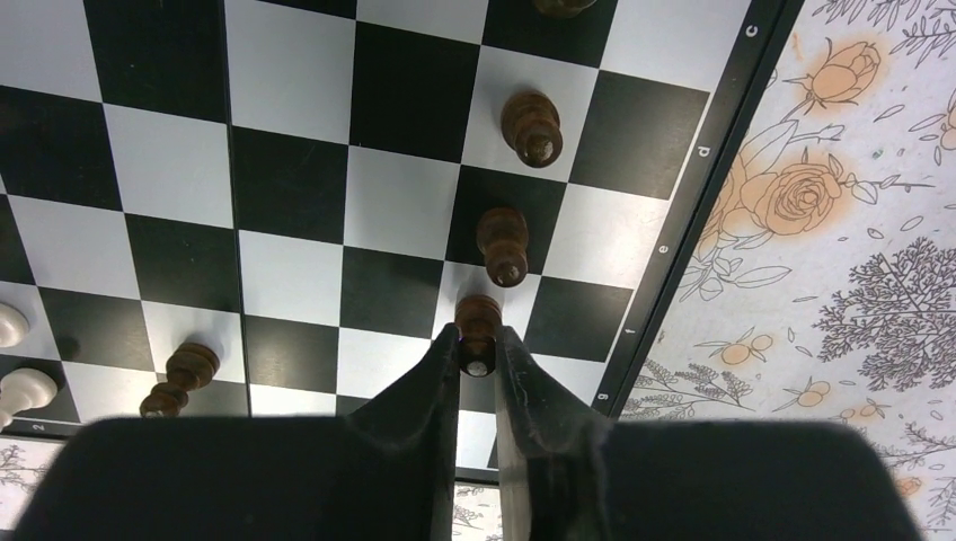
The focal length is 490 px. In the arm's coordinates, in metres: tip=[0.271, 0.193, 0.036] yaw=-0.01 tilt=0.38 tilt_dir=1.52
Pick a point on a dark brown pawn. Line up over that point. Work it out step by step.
Dark brown pawn: pixel (191, 365)
Going straight down, the gripper lands at: (479, 336)
Offset right in the image ≈ -0.097 m
Offset up in the image ≈ -0.016 m
Image right, in the arm's axes = (cos(yaw), sin(yaw)) = (cos(-0.01), sin(-0.01)) = (1.000, -0.010)
Image up, in the arm's axes = (-sin(yaw), cos(yaw)) = (0.010, 1.000)
Move = offset right × image right + offset up × image up = -0.097 × (1.000, -0.010) + (-0.016) × (0.010, 1.000) = (-0.097, -0.015) m
Target = tip + move = (0.271, 0.193) + (-0.097, -0.015) = (0.174, 0.178) m
Distance to move = √((-0.097)² + (-0.015)²) = 0.098 m
Lined up to begin with (within 0.02 m)? 0.098 ≥ 0.02, so no
